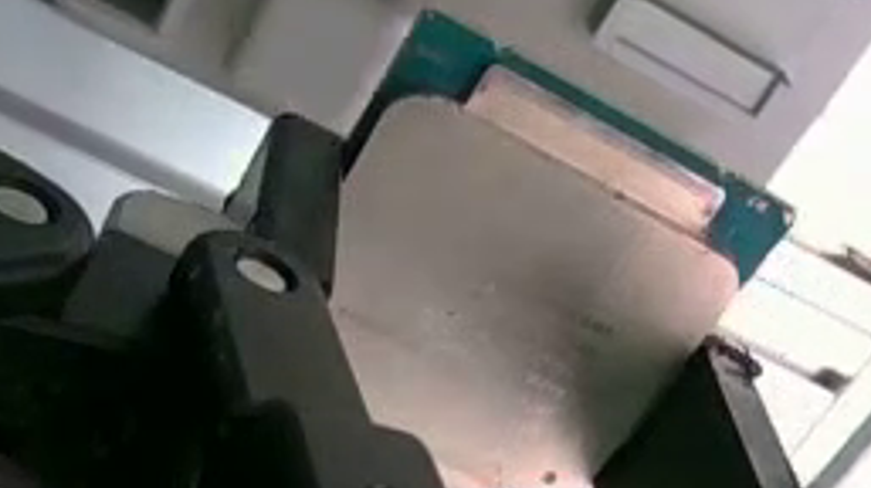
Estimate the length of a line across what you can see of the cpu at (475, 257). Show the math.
Physical size ≈ 4.2 cm
Opposite edges: (352, 161), (655, 396)
Size in the image = √((655 - 352)² + (396 - 161)²) = 383 px
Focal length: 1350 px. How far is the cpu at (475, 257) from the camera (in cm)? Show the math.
Distance from the camera = focal length × physical size / size in the image = 1350 × 4.2 / 383 = 14.8 cm
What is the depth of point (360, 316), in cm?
14.3
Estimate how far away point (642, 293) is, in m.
0.14
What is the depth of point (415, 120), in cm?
13.2
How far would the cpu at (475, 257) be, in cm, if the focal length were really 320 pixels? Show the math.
Distance from the camera = focal length × physical size / size in the image = 320 × 4.2 / 383 = 3.5 cm
